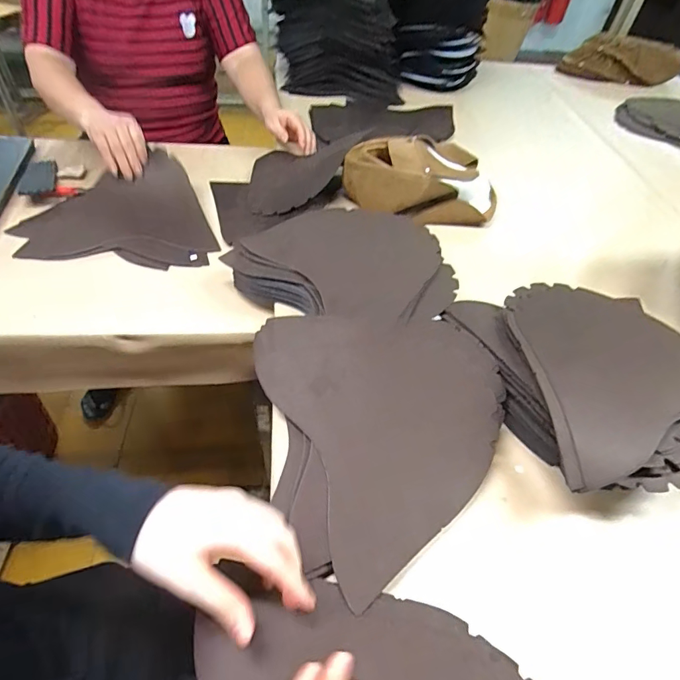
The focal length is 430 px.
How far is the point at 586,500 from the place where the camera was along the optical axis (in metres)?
0.43

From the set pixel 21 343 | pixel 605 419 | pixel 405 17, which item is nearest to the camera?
pixel 605 419

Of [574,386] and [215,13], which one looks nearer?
[574,386]

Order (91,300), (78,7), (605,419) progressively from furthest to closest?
(78,7) > (91,300) > (605,419)

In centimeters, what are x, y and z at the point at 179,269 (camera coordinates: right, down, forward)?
(-24.0, -10.5, 63.0)

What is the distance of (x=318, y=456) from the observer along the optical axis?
41.4 centimetres

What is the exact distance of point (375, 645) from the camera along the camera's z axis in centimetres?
30.9

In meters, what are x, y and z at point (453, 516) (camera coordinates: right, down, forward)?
(0.101, 0.158, 0.386)

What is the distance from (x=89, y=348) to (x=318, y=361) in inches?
12.54

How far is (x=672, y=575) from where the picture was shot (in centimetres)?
39.6

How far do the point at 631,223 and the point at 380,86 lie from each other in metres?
0.61

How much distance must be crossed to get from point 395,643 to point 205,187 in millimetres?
753

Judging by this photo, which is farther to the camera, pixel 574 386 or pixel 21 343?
pixel 21 343

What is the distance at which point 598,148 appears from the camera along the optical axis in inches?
37.18

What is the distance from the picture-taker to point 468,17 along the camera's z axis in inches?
37.16

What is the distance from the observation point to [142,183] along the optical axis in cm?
69.3

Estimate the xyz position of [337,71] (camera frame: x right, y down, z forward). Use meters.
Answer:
(-0.009, -0.592, 0.952)

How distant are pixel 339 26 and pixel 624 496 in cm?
97.8

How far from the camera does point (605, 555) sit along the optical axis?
399mm

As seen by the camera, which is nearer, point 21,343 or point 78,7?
point 21,343

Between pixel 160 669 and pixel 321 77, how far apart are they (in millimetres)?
1064

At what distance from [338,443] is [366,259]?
0.793 ft

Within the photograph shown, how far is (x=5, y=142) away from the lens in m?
0.76
